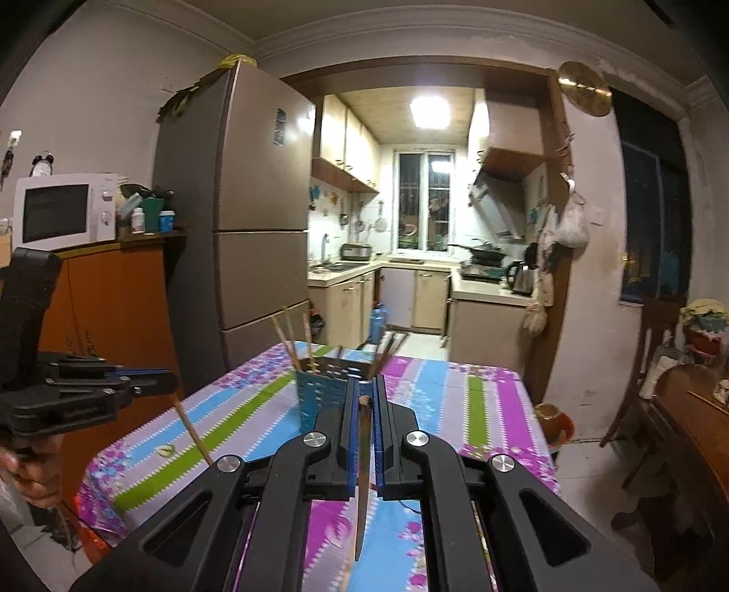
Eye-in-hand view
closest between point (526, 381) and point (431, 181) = Point (526, 381)
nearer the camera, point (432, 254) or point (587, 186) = Point (587, 186)
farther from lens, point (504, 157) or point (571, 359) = Point (504, 157)
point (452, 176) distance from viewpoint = 3.17 m
